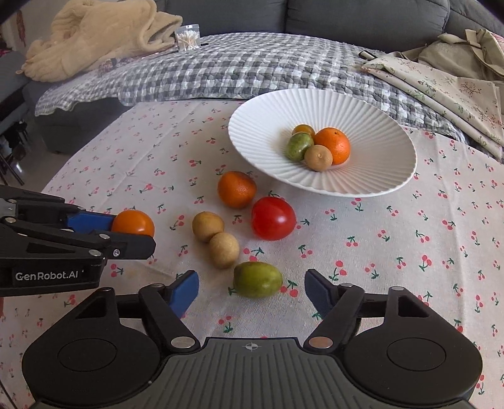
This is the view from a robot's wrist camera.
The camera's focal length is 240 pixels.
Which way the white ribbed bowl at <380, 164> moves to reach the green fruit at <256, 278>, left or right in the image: left.
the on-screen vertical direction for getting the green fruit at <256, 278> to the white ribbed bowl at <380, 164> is up
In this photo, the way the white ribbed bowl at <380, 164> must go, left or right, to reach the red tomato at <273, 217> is left.
